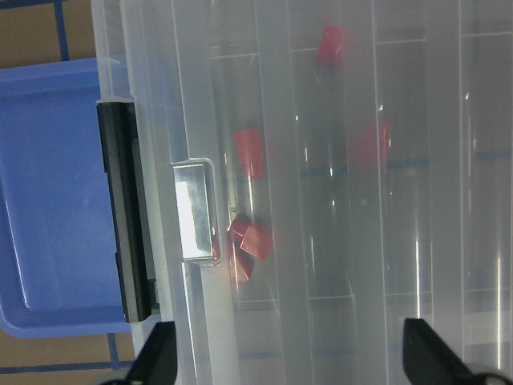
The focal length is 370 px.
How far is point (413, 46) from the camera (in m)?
0.417
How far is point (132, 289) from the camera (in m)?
0.300
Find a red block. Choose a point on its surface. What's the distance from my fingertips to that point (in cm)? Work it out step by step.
Where the fingertips would meet: at (287, 327), depth ≈ 16.0 cm
Red block: at (248, 140), depth ≈ 44.3 cm
Ahead = object depth - fingertip depth = 44.3 - 16.0 = 28.3 cm
Right of the fingertips ≈ -2.4 cm
Down from the fingertips ≈ -12.1 cm
Straight-line distance = √(ahead² + right² + down²) = √(28.3² + (-2.4)² + (-12.1)²) = 30.9 cm
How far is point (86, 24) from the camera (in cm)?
43.5
